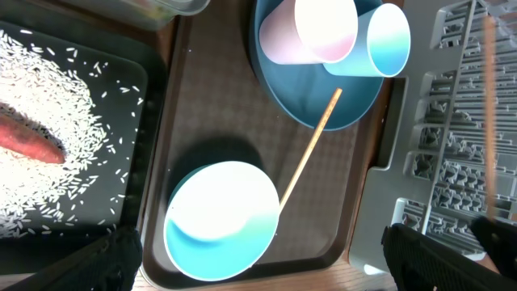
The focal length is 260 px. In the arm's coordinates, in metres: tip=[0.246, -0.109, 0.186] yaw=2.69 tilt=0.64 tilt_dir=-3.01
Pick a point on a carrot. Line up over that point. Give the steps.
Carrot: at (22, 141)
Where the gripper would land: (157, 160)
Error right in the picture: about -0.095 m
Error up in the picture: about 0.025 m
Picture right, in the arm's axes = (cos(yaw), sin(yaw)) = (cos(2.69), sin(2.69)) = (-0.900, 0.436)
Picture up, in the arm's axes = (-sin(yaw), cos(yaw)) = (-0.436, -0.900)
Move = error right * picture right + error up * picture up = -0.095 * (-0.900, 0.436) + 0.025 * (-0.436, -0.900) = (0.075, -0.064) m
New position = tip + move = (0.246, -0.109) + (0.075, -0.064) = (0.321, -0.173) m
Distance to move = sqrt(0.075^2 + (-0.064)^2) = 0.099 m
Lined up already (within 0.02 m)? 0.099 >= 0.02, so no
